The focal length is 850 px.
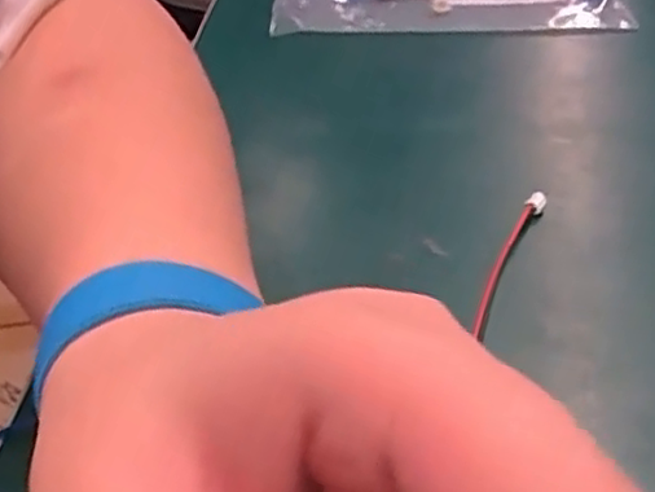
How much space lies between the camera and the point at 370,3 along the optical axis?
1.331ft

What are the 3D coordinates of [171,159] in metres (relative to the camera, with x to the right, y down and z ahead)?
(-0.042, -0.023, 0.233)

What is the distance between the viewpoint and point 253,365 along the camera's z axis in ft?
0.351

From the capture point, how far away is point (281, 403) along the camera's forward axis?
0.102 meters

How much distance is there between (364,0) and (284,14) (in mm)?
42

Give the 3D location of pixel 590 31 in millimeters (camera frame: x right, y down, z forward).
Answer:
(115, -94, 373)

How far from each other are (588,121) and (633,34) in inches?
2.50

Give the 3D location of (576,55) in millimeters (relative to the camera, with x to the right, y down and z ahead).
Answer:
(105, -81, 359)

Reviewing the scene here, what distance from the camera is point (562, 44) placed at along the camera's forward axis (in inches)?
14.54

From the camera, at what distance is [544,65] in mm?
359

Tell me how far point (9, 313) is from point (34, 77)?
0.574 meters

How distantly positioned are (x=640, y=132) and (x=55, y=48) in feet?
0.693

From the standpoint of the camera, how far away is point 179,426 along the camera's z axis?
109mm

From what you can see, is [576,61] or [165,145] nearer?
[165,145]

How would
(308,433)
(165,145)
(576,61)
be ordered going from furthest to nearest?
(576,61)
(165,145)
(308,433)

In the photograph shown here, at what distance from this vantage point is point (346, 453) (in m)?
0.096

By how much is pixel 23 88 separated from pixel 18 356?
0.563 m

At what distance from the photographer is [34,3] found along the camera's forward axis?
27.2 centimetres

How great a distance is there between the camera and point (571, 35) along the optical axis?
14.61 inches

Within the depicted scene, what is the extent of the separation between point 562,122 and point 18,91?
19.9 centimetres

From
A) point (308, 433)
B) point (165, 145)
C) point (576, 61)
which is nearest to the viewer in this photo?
point (308, 433)

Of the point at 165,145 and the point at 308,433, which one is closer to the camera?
the point at 308,433
